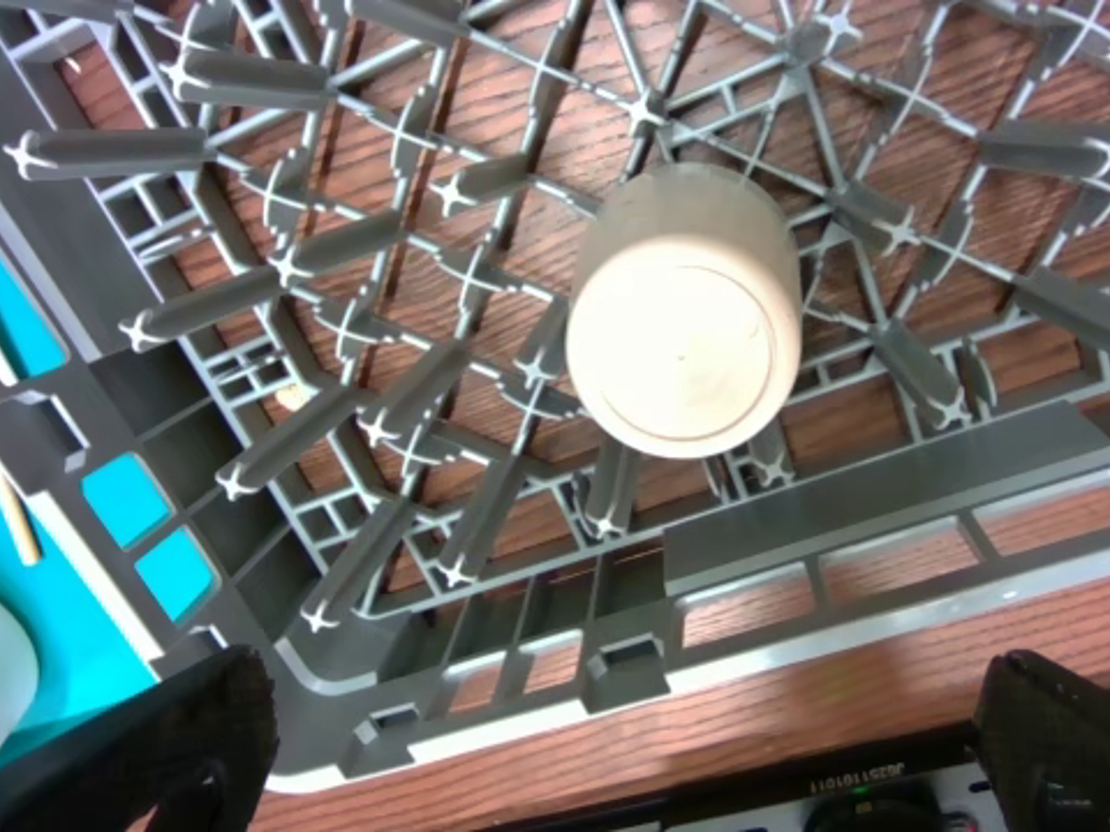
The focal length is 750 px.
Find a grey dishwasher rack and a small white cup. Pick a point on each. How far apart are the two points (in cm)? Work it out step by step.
Grey dishwasher rack: at (937, 500), depth ≈ 25.7 cm
Small white cup: at (681, 336), depth ≈ 17.5 cm
Gap in the image plane ≈ 10.6 cm
Depth gap = 25.7 - 17.5 = 8.2 cm
Straight-line distance = √(gap in the image plane² + depth gap²) = √(10.6² + 8.2²) = 13.4 cm
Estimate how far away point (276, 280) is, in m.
0.274
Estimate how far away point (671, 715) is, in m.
0.371
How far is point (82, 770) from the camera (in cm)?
6.3
